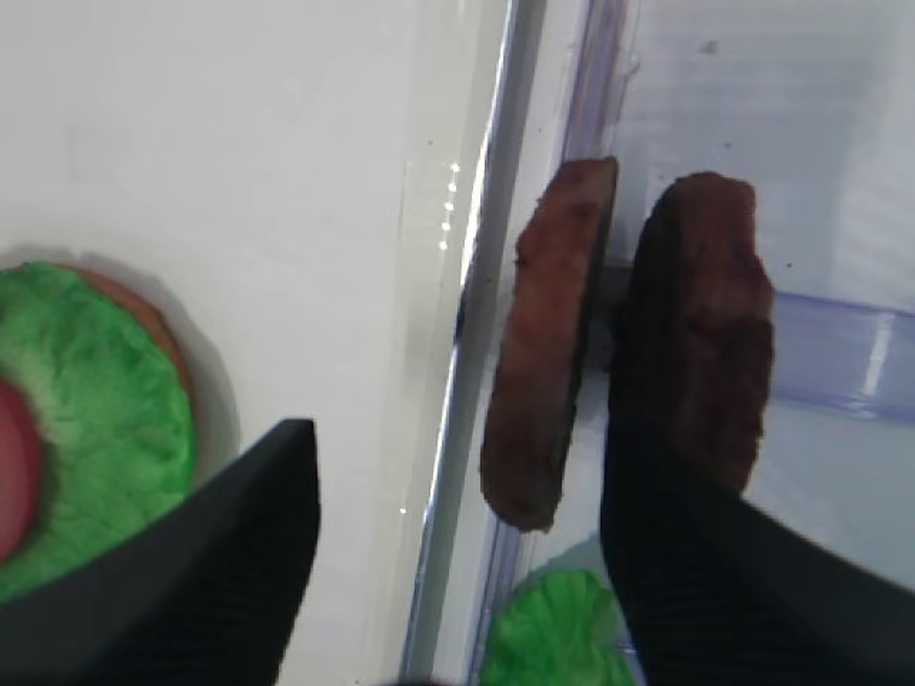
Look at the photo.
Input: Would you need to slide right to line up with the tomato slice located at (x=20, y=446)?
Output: No.
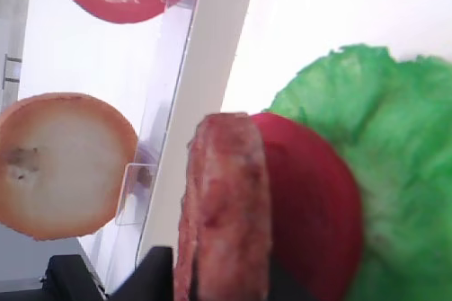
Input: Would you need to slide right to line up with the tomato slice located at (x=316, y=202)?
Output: Yes.
